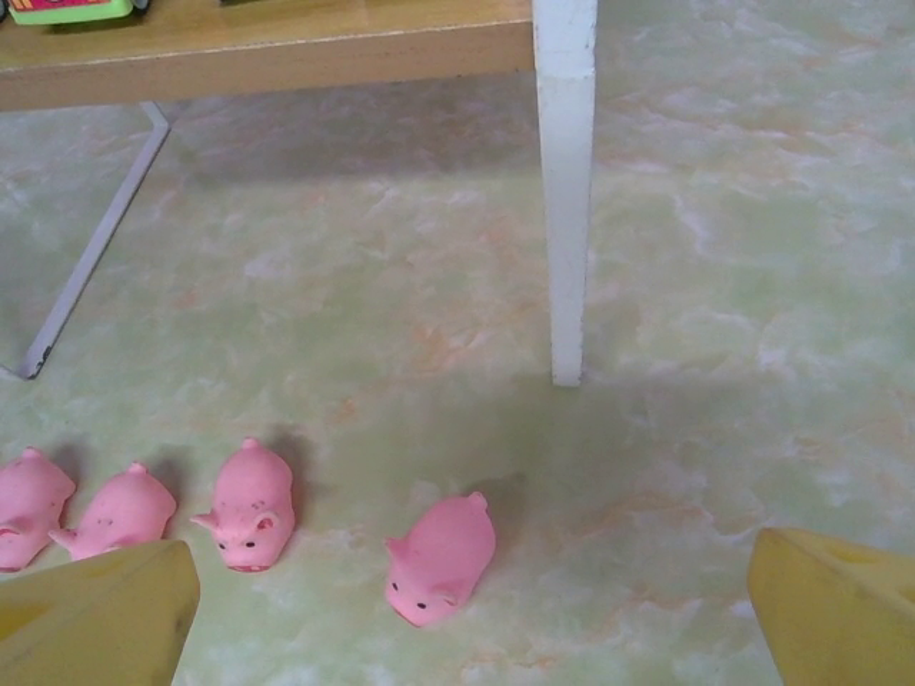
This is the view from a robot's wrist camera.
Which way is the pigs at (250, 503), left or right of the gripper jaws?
Left.
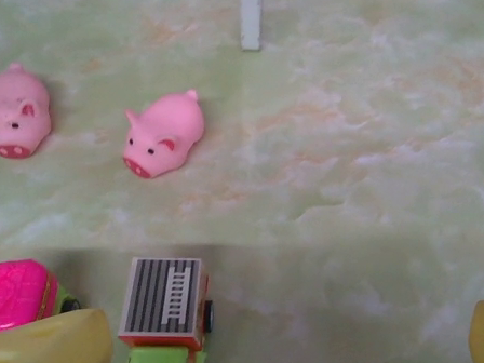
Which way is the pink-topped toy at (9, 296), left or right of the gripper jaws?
Left.
